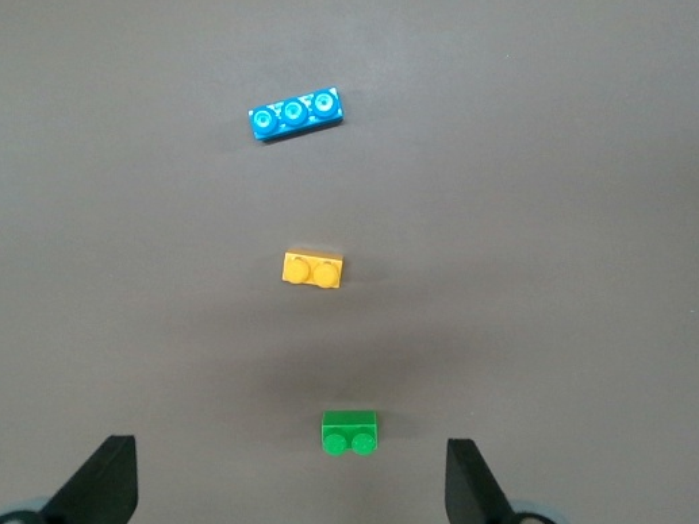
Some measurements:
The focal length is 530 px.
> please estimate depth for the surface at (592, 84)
About 56.9cm from the camera.
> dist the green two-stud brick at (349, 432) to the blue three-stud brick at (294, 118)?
35.3cm
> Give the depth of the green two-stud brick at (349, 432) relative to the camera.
I'd estimate 60.0cm.
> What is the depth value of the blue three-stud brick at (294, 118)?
I'd estimate 52.9cm.
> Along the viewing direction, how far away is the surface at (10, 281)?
Roughly 60.0cm.
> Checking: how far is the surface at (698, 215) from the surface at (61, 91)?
Close to 72.3cm.
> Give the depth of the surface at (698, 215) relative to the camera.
The depth is 59.7cm.
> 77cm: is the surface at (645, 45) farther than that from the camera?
No.
